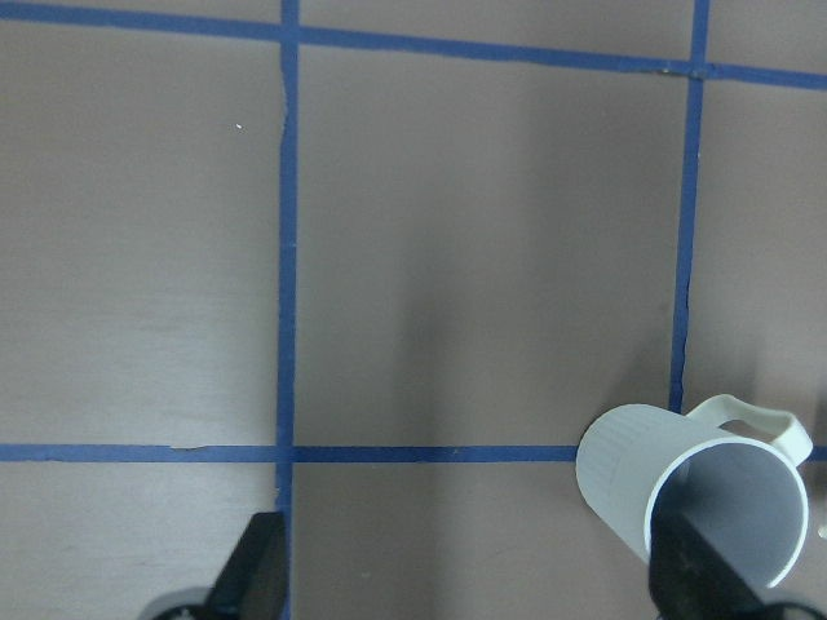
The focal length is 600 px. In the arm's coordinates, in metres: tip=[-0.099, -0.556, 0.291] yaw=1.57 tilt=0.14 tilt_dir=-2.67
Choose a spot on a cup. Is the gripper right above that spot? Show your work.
Cup: at (704, 505)
Spot straight below the gripper: (459, 398)
Gap right in the image ≈ 0.157 m
Gap up in the image ≈ -0.065 m
Image right, in the arm's axes = (cos(yaw), sin(yaw)) = (cos(1.57), sin(1.57)) = (0.001, 1.000)
Image up, in the arm's axes = (-sin(yaw), cos(yaw)) = (-1.000, 0.001)
Move = gap right × image right + gap up × image up = 0.157 × (0.001, 1.000) + (-0.065) × (-1.000, 0.001) = (0.065, 0.157) m
Goal = tip + move = (-0.099, -0.556) + (0.065, 0.157) = (-0.034, -0.399) m
Length of the move = √(0.065² + 0.157²) = 0.170 m
Lined up (within 0.02 m)? 0.170 ≥ 0.02, so no
